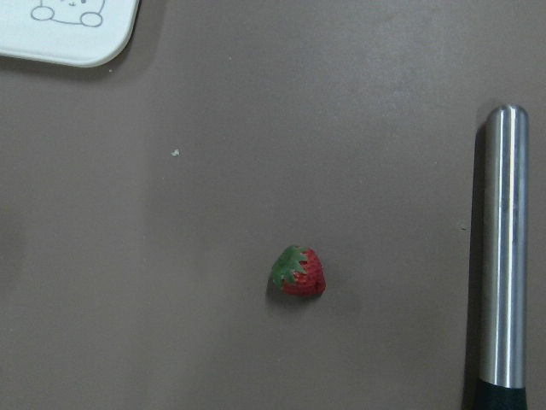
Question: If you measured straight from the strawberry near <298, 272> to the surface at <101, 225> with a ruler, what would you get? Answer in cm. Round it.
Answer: around 15 centimetres

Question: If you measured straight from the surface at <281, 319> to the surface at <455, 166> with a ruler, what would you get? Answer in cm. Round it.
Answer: around 16 centimetres

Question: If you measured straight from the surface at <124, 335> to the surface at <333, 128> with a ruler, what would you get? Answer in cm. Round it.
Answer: around 20 centimetres

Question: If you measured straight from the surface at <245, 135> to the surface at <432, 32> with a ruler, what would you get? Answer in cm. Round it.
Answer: around 15 centimetres

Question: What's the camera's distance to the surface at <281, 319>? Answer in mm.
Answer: around 264 millimetres

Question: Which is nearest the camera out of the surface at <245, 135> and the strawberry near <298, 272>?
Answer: the strawberry near <298, 272>

